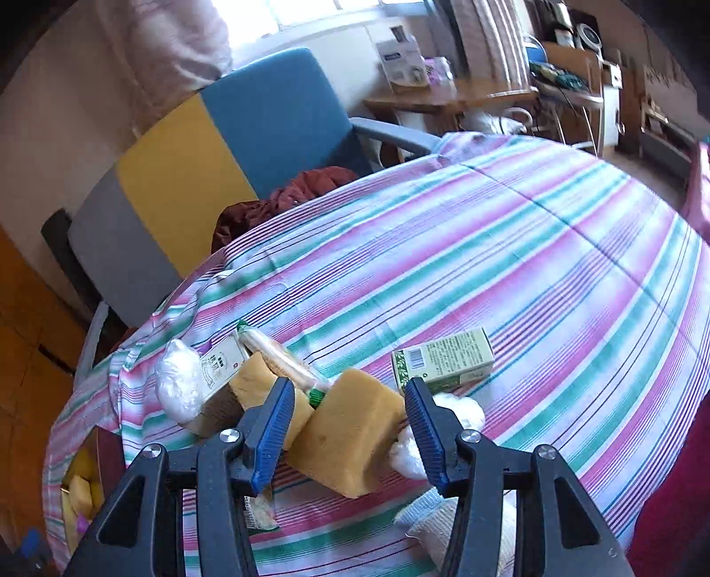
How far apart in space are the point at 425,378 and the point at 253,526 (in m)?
0.170

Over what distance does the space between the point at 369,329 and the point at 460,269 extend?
0.364ft

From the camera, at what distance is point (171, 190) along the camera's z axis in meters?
0.668

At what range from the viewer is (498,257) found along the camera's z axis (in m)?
0.248

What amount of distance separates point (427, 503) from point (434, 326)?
0.487 feet

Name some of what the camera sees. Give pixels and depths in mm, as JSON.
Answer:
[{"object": "striped cloth", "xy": [510, 249], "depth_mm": 247}, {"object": "tan sponge block", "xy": [351, 437], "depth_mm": 147}]

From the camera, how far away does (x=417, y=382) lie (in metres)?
0.109

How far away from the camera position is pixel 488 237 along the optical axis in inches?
10.54

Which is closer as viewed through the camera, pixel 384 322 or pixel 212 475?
pixel 212 475

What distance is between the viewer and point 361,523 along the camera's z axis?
0.148m

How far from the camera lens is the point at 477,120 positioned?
26.51 inches

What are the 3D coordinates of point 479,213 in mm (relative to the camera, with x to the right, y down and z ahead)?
(161, -119, 294)

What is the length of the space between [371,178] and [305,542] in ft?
1.554

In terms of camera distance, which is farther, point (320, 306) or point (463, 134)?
point (463, 134)

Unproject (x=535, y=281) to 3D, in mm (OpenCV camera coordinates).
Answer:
(178, -27, 215)

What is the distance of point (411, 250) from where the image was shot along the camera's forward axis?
29.4 centimetres

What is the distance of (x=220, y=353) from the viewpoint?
0.746 feet

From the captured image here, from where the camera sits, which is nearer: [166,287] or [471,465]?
[471,465]
